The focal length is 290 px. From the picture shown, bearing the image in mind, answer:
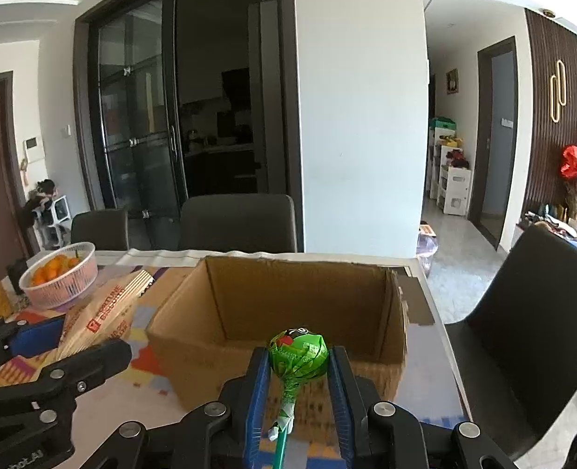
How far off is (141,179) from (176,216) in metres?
0.373

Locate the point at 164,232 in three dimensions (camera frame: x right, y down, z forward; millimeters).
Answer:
(-861, -37, 1866)

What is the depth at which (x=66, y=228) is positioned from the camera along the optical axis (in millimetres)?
1744

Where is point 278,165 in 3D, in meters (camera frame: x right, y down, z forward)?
(-0.055, -0.385, 1.569)

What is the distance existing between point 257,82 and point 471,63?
2904 mm

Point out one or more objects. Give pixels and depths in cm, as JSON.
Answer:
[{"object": "lollipop", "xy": [297, 353], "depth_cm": 10.5}]

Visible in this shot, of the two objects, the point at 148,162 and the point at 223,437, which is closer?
the point at 223,437

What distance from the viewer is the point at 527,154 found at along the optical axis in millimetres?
1664

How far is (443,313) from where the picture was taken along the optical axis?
152.3 centimetres

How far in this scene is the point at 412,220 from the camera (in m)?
1.365

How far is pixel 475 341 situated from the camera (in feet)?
2.134

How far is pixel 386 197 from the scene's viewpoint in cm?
135.0

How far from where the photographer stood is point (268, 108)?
4.840 ft

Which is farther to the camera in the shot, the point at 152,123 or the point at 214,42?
the point at 214,42

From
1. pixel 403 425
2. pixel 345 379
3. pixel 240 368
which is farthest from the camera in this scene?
pixel 240 368

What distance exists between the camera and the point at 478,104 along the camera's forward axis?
8.441ft

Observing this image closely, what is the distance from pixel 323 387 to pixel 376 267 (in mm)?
155

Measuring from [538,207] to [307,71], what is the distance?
2.120 meters
